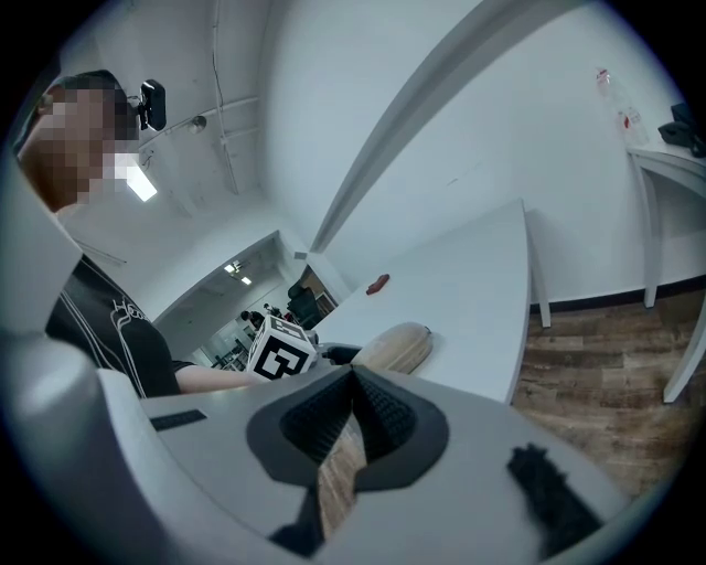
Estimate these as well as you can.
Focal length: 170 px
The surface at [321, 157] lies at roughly 43.0 in from the camera.
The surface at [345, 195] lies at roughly 54.3 in from the camera.
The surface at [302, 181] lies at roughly 57.6 in from the camera.
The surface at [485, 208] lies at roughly 27.0 in from the camera.
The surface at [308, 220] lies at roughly 73.6 in from the camera.
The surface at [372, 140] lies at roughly 31.7 in from the camera.
